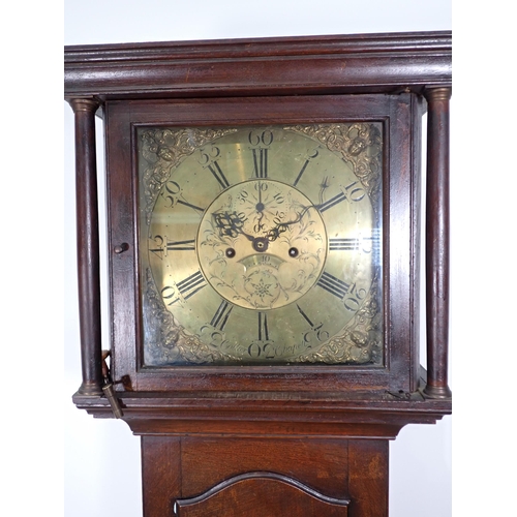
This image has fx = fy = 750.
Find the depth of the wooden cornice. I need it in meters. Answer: Looks like 0.928 m.
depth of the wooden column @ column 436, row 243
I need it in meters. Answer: Somewhere near 0.934 m.
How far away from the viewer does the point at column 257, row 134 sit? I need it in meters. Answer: 0.971 m.
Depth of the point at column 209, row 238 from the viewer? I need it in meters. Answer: About 0.974 m from the camera.
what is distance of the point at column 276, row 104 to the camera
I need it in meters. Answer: The depth is 0.957 m.
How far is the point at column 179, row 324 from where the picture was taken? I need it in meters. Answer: I'd say 0.983 m.
